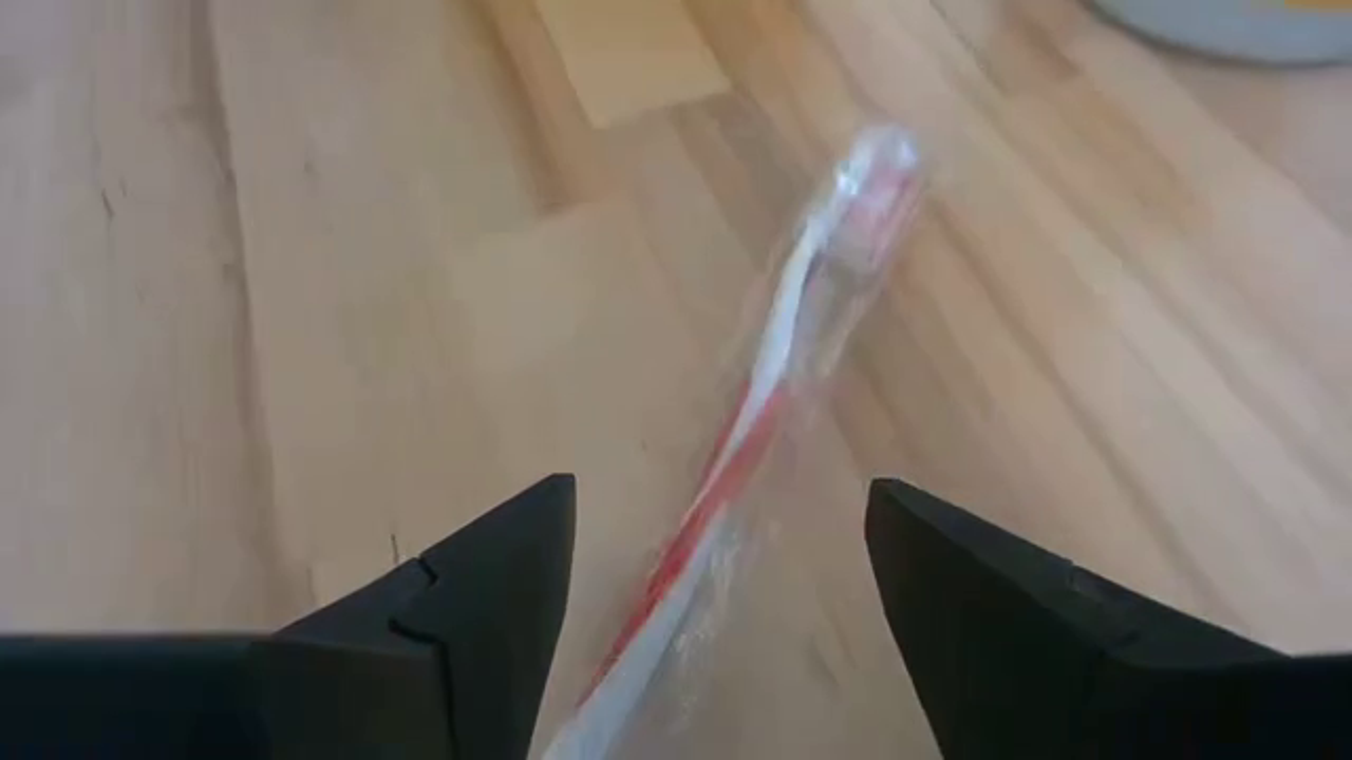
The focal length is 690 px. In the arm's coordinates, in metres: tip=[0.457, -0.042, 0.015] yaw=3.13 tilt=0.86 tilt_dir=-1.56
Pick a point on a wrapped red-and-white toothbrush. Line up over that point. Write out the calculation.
Wrapped red-and-white toothbrush: at (782, 402)
Where the gripper would land: (728, 546)
Gap right in the picture ~ 0.012 m
Gap up in the picture ~ 0.031 m
Picture right, in the arm's axes = (cos(yaw), sin(yaw)) = (cos(3.13), sin(3.13)) = (-1.000, 0.012)
Picture up, in the arm's axes = (-sin(yaw), cos(yaw)) = (-0.012, -1.000)
Move = gap right * picture right + gap up * picture up = 0.012 * (-1.000, 0.012) + 0.031 * (-0.012, -1.000) = (-0.012, -0.031) m
Goal = tip + move = (0.457, -0.042) + (-0.012, -0.031) = (0.445, -0.073) m
Distance to move = sqrt((-0.012)**2 + (-0.031)**2) = 0.033 m
Lined up before moving (within 0.02 m)? 0.033 >= 0.02, so no
